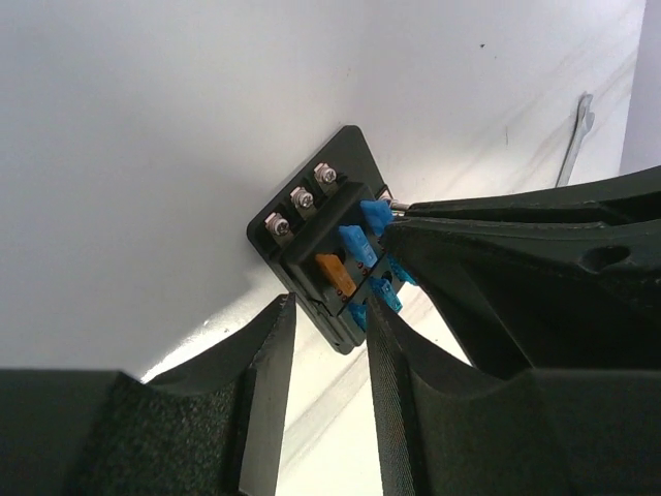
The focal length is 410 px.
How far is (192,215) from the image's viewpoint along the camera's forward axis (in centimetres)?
13.6

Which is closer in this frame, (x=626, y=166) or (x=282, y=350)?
(x=282, y=350)

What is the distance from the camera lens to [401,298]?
0.750ft

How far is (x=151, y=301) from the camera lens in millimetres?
131

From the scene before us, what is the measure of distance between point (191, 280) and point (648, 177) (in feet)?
0.463

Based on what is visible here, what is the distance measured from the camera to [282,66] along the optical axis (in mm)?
150

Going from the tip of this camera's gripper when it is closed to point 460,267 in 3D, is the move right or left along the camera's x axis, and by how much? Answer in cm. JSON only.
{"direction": "right", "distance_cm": 4.7}

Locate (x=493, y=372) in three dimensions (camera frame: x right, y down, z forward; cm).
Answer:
(5.5, 4.1, 13.5)

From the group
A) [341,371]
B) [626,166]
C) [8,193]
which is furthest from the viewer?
[626,166]

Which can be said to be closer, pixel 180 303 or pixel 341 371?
pixel 180 303

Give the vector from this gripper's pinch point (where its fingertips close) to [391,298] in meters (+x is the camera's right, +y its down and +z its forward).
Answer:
(0.033, 0.003, 0.027)

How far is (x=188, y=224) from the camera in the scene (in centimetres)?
13.5

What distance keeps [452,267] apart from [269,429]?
7.4cm

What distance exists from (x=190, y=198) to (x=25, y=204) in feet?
0.148

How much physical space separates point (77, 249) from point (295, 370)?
0.102 m

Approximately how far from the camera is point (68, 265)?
0.113 m

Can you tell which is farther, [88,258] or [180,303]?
[180,303]

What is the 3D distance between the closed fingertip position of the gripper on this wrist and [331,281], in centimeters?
1.1

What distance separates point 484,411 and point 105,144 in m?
0.118

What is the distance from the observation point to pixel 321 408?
0.197 meters

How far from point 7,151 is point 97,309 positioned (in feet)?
0.158

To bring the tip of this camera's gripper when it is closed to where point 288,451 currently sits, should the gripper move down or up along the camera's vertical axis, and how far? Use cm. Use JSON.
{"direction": "down", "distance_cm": 7.5}

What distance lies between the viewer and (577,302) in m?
0.100

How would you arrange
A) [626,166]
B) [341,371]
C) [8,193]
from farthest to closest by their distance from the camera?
[626,166] > [341,371] > [8,193]

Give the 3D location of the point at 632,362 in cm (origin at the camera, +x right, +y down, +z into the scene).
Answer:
(7.4, 2.7, 9.8)

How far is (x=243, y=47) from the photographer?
0.138m

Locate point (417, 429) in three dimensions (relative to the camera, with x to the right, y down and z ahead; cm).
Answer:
(1.3, 2.8, 6.2)
